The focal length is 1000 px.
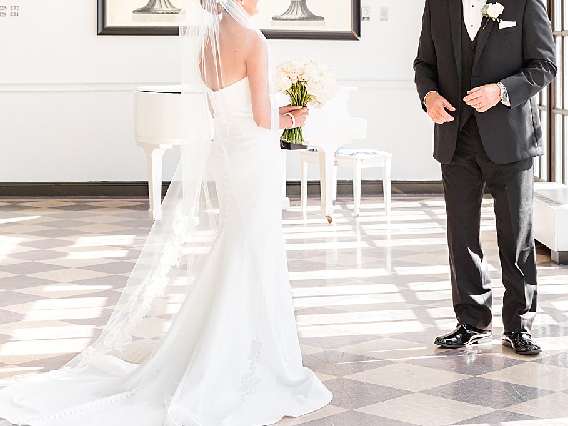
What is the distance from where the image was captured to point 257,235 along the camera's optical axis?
3570mm

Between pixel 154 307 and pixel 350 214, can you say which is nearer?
pixel 154 307

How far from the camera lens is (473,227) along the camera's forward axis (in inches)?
165

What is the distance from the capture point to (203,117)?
11.8ft

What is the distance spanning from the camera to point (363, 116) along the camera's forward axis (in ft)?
30.7

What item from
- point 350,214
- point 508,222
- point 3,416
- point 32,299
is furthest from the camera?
point 350,214

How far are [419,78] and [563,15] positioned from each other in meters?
3.61

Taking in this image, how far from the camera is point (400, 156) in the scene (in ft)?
31.0

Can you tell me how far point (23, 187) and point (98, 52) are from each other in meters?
1.46

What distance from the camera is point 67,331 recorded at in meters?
4.55

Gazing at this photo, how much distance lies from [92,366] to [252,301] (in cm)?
66

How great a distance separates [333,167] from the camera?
785 cm

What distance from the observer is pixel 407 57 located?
9.29 m

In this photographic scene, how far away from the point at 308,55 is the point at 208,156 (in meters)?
5.77

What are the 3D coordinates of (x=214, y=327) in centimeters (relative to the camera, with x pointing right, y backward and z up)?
(-24, -345, -39)

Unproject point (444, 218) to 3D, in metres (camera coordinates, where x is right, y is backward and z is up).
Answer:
(1.28, -7.98, -0.05)

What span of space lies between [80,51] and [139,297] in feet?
19.6

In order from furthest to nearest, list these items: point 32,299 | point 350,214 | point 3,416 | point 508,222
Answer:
point 350,214, point 32,299, point 508,222, point 3,416

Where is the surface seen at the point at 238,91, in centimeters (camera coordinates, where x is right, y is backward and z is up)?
(-16, -357, 43)

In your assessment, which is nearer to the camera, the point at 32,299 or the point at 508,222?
the point at 508,222

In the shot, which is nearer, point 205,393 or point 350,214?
point 205,393

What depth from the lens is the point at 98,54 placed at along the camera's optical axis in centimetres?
926

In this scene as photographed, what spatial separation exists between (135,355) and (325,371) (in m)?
0.74
